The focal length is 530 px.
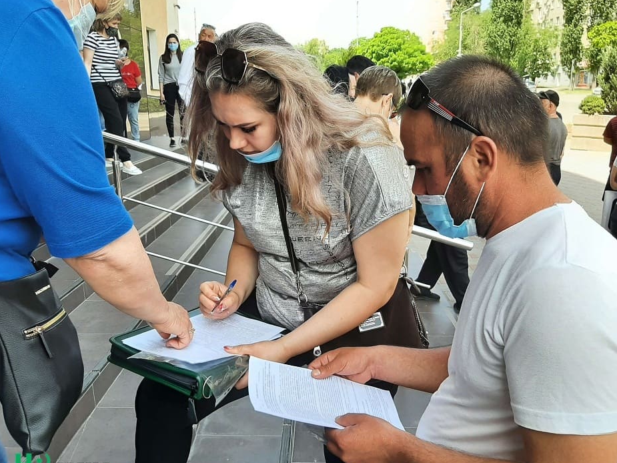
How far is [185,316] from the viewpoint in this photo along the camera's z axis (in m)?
1.44

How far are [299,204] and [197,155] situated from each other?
0.56m

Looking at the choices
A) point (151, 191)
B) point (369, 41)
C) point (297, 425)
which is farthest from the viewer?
point (369, 41)

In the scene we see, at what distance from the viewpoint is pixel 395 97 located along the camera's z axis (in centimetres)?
459

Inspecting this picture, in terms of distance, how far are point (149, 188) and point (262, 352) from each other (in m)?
5.23

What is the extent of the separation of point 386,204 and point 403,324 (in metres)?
0.44

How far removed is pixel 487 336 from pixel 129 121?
904cm

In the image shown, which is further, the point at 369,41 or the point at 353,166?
the point at 369,41

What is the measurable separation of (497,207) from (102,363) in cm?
250

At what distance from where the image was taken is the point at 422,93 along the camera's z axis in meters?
1.24

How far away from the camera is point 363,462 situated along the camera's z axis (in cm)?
121

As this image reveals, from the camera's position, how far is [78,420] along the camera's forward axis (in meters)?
2.58

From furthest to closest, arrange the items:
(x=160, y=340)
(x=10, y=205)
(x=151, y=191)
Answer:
(x=151, y=191), (x=160, y=340), (x=10, y=205)

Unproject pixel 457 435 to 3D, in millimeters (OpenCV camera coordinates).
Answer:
(339, 465, 1212)

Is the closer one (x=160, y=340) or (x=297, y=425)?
(x=160, y=340)

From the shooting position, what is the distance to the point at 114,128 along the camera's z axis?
662 centimetres

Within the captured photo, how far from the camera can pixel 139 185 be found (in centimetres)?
644

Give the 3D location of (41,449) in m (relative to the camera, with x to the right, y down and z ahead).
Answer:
(-0.57, 0.47, 1.11)

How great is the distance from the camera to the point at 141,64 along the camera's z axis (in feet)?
36.7

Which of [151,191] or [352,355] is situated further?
[151,191]

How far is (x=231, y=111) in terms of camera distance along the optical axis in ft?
5.31

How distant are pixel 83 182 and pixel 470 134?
2.61 feet

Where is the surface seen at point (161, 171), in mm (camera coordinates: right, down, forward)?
(-2193, -901, 7877)
